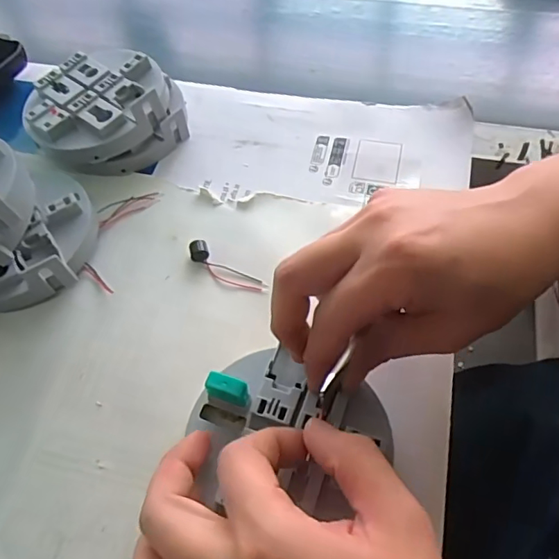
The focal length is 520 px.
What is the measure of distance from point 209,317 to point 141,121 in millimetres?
150

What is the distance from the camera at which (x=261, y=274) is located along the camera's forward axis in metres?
0.332

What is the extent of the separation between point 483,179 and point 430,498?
231 millimetres

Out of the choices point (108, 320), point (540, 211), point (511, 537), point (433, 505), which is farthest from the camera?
point (511, 537)

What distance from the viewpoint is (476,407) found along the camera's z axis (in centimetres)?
39.6

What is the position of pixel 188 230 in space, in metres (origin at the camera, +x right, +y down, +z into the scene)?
(-0.061, -0.033, 0.353)

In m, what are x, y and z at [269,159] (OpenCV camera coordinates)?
(-0.007, -0.088, 0.384)

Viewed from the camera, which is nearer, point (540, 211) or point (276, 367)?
point (540, 211)

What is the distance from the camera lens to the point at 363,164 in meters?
0.375

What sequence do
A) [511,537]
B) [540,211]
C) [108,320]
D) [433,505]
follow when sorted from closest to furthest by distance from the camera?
1. [540,211]
2. [433,505]
3. [108,320]
4. [511,537]

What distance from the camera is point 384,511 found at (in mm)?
198

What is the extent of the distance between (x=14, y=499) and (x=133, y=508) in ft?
0.203

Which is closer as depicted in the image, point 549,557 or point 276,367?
point 276,367

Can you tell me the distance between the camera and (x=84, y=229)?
342mm

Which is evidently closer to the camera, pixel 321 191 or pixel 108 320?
pixel 108 320

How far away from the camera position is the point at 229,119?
0.412 metres

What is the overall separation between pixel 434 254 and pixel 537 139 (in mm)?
233

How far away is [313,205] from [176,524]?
0.735 ft

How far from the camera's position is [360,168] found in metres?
0.373

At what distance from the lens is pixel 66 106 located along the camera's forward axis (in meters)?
0.367

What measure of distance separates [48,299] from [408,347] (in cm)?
21.8

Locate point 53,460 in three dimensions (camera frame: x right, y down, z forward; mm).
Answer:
(-120, 96, 278)

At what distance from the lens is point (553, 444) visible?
14.66 inches
